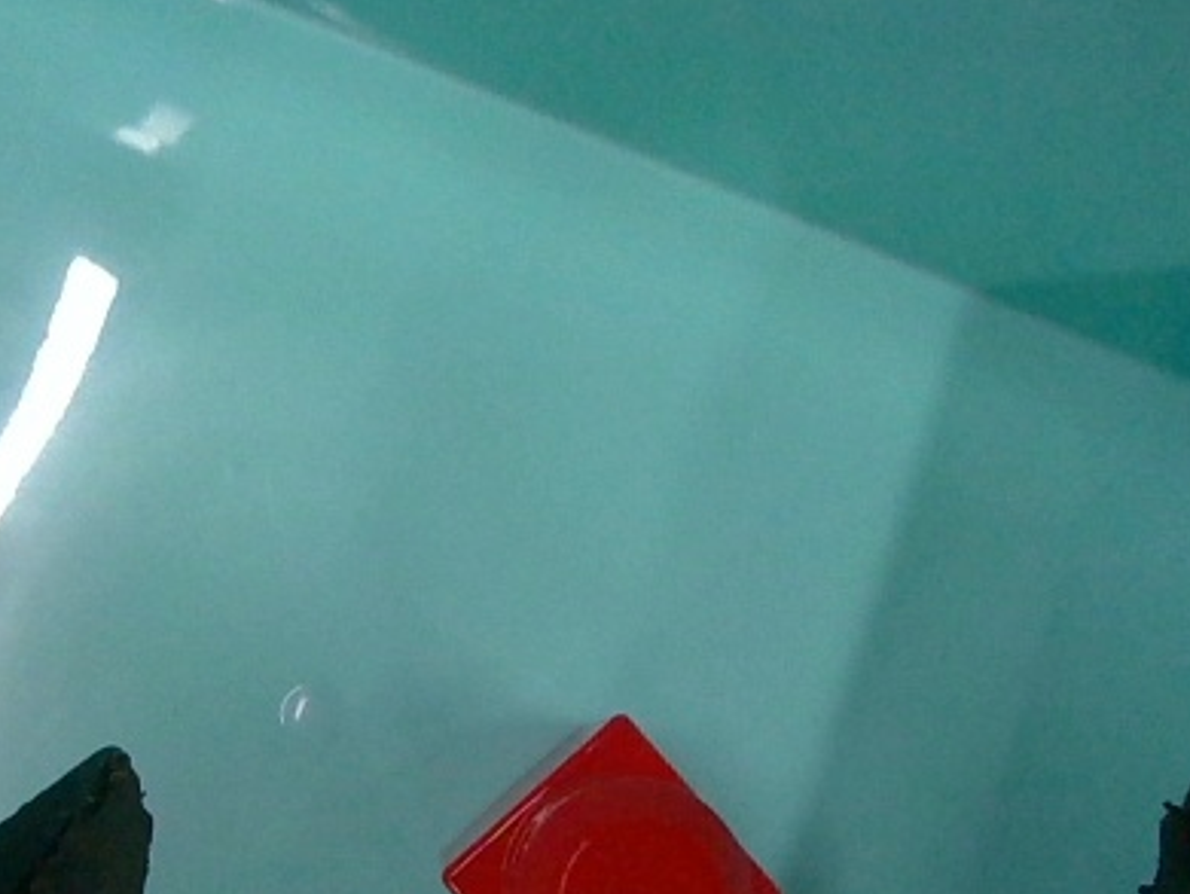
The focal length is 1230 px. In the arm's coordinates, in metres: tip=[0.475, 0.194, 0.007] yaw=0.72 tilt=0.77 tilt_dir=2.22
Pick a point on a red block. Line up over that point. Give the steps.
Red block: pixel (611, 889)
Spot straight below the gripper: (588, 821)
Gap right in the image: about 0.003 m
Gap up in the image: about -0.006 m
Image right, in the arm's axes = (cos(yaw), sin(yaw)) = (cos(0.72), sin(0.72)) = (0.752, 0.659)
Image up, in the arm's axes = (-sin(yaw), cos(yaw)) = (-0.659, 0.752)
Move = gap right * image right + gap up * image up = 0.003 * (0.752, 0.659) + (-0.006) * (-0.659, 0.752) = (0.006, -0.003) m
New position = tip + move = (0.475, 0.194) + (0.006, -0.003) = (0.481, 0.191) m
Length of the move = sqrt(0.006^2 + (-0.003)^2) = 0.007 m
Already lined up (within 0.02 m)? 0.007 < 0.02, so yes
